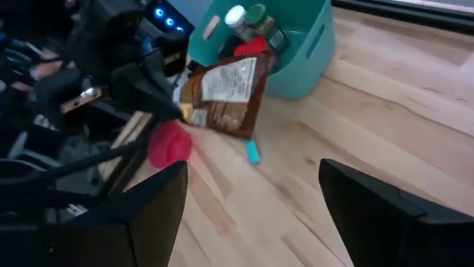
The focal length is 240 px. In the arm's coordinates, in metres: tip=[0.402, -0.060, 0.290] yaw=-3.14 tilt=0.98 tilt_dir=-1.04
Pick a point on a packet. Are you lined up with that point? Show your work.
Packet: pixel (225, 93)
Spot straight below the gripper: (376, 221)
Offset right in the picture ≈ -0.066 m
Offset up in the picture ≈ 0.098 m
Picture right, in the arm's axes = (cos(yaw), sin(yaw)) = (cos(-3.14), sin(-3.14)) = (-1.000, -0.002)
Picture up, in the arm's axes = (-sin(yaw), cos(yaw)) = (0.002, -1.000)
Move = offset right × picture right + offset up × picture up = -0.066 × (-1.000, -0.002) + 0.098 × (0.002, -1.000) = (0.066, -0.098) m
New position = tip + move = (0.402, -0.060) + (0.066, -0.098) = (0.468, -0.158) m
Distance to move = √(0.066² + (-0.098)²) = 0.118 m
Lined up (within 0.02 m)? 0.118 ≥ 0.02, so no
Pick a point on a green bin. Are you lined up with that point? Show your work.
Green bin: pixel (285, 44)
Spot straight below the gripper: (376, 221)
Offset right in the picture ≈ -0.090 m
Offset up in the picture ≈ 0.348 m
Picture right, in the arm's axes = (cos(yaw), sin(yaw)) = (cos(-3.14), sin(-3.14)) = (-1.000, -0.002)
Picture up, in the arm's axes = (-sin(yaw), cos(yaw)) = (0.002, -1.000)
Move = offset right × picture right + offset up × picture up = -0.090 × (-1.000, -0.002) + 0.348 × (0.002, -1.000) = (0.091, -0.348) m
New position = tip + move = (0.402, -0.060) + (0.091, -0.348) = (0.493, -0.408) m
Distance to move = √(0.091² + (-0.348)²) = 0.360 m
Lined up (within 0.02 m)? 0.360 ≥ 0.02, so no
